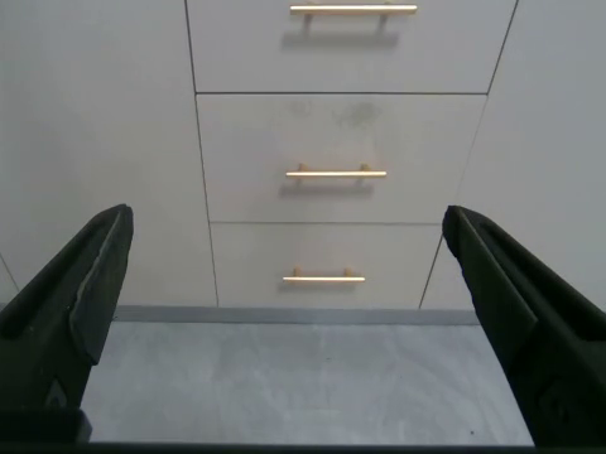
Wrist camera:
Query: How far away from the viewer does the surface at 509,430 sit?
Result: The surface at 509,430 sits about 770 millimeters away.
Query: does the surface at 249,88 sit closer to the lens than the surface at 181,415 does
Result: yep
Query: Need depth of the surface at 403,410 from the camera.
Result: Looks like 768 millimeters.
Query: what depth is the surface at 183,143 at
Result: It's about 629 millimeters away.
